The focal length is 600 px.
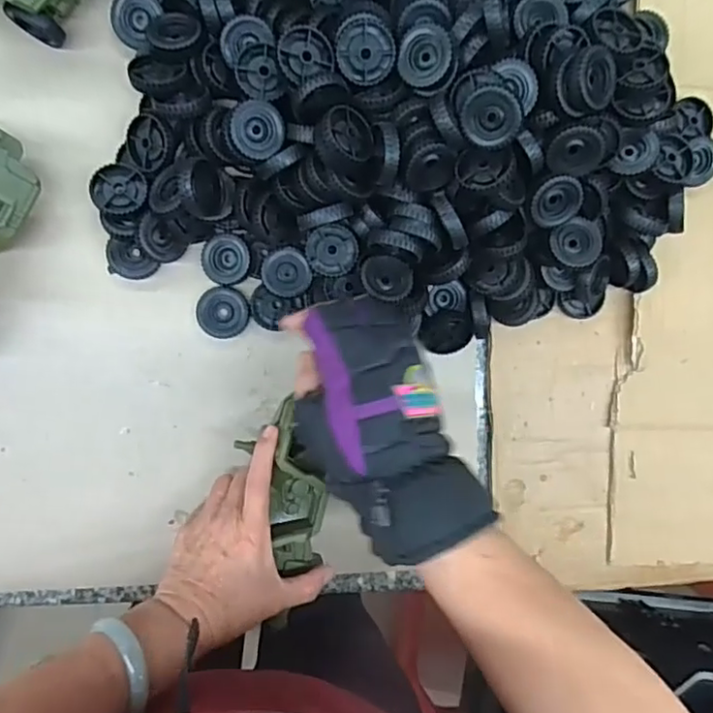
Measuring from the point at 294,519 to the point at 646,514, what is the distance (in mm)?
341

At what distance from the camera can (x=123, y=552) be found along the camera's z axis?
0.540m

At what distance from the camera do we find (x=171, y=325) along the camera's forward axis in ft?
1.707

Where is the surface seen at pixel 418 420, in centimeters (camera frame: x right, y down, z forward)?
(4.1, 4.3, 40.2)

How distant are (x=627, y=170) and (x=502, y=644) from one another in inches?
14.80

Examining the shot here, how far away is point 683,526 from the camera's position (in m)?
0.588

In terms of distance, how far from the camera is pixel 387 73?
462mm

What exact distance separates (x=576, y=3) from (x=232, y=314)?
381 mm

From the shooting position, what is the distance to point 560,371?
56.9cm

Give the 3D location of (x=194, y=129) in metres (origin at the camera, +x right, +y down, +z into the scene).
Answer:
(-0.129, -0.180, 0.478)

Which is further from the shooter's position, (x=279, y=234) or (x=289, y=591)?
(x=279, y=234)

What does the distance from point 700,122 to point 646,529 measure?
38.7 centimetres

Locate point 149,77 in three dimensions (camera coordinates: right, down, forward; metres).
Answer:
(-0.163, -0.219, 0.475)

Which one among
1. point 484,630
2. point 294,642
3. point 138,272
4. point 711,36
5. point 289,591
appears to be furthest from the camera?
point 294,642

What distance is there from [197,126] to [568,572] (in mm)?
516

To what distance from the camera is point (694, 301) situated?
0.571m

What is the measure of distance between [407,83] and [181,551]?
39.6 cm

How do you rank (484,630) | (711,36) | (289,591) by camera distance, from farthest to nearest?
1. (711,36)
2. (289,591)
3. (484,630)

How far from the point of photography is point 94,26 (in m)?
0.501

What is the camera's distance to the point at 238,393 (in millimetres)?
535

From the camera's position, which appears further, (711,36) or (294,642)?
(294,642)

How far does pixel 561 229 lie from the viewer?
50.0 cm

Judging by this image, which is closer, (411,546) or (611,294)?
(411,546)
